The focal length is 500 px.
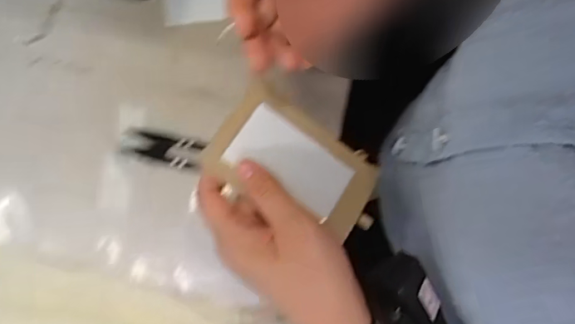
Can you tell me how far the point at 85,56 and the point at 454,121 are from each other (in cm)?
30.2

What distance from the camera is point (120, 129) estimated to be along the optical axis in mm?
414

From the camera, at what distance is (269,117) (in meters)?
0.334

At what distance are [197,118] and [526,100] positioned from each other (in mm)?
253

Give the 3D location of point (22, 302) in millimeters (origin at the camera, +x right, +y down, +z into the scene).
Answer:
(-195, 104, 369)

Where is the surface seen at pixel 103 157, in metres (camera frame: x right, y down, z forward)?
(-0.149, -0.004, 0.404)

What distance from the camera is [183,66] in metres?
0.434

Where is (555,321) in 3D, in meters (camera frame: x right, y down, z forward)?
(0.130, 0.078, 0.243)

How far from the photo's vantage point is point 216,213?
30.4cm

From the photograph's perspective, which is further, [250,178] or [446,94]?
[446,94]

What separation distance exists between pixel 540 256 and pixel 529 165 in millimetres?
48

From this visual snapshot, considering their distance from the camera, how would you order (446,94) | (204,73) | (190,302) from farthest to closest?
1. (204,73)
2. (190,302)
3. (446,94)

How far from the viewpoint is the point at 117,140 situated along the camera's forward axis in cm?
41.1

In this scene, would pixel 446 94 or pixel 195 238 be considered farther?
pixel 195 238

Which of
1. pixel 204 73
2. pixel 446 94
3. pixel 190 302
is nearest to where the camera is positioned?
pixel 446 94

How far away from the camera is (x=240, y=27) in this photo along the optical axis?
28.7 centimetres

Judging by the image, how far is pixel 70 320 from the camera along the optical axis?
37.3 cm

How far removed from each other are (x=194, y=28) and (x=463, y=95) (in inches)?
9.42

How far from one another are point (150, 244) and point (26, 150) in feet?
0.425

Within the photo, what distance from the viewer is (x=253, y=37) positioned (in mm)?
290

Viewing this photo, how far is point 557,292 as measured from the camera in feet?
0.801

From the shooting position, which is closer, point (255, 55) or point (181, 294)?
point (255, 55)

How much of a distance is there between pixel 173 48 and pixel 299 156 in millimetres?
173
